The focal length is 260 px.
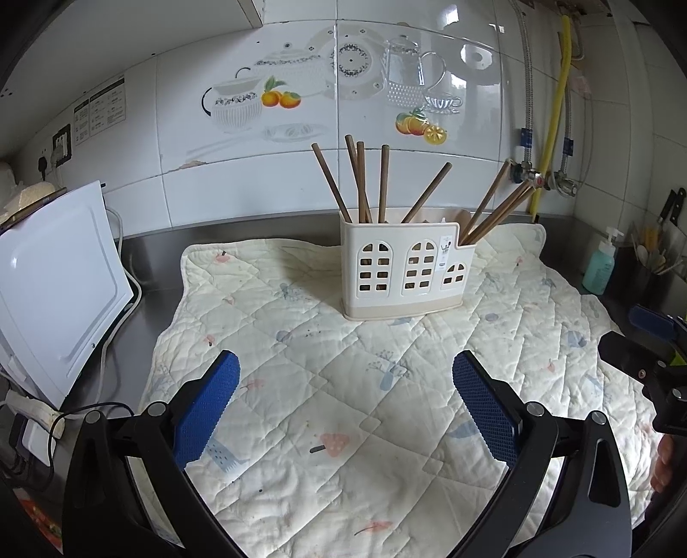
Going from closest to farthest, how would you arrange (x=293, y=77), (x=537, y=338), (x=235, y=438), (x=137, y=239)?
(x=235, y=438) → (x=537, y=338) → (x=293, y=77) → (x=137, y=239)

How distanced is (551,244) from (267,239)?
0.679 meters

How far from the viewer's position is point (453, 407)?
0.786 feet

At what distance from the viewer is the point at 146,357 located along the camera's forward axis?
0.998 feet

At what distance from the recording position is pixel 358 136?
1.322 ft

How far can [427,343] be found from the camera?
1.068 feet

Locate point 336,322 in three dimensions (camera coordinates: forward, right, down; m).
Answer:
(0.367, -0.013, 0.063)

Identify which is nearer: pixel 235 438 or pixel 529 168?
pixel 235 438

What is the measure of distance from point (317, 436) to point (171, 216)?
457mm

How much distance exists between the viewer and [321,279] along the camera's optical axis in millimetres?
465

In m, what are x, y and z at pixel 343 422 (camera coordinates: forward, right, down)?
(0.232, -0.003, 0.142)

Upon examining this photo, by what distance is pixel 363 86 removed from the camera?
0.358 meters

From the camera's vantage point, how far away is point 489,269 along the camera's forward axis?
49.4 centimetres

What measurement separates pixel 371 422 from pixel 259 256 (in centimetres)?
32.9

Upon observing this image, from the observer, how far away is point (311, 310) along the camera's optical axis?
1.284 ft

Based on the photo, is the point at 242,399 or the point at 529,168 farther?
the point at 529,168

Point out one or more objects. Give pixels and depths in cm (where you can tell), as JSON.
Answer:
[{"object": "table", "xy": [142, 356], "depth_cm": 30.5}, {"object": "appliance", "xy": [56, 292]}, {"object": "mat", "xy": [301, 429], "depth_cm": 22.3}, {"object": "bottle", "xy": [600, 268]}, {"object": "holder", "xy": [404, 268], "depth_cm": 33.8}]

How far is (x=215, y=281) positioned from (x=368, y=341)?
0.299 meters
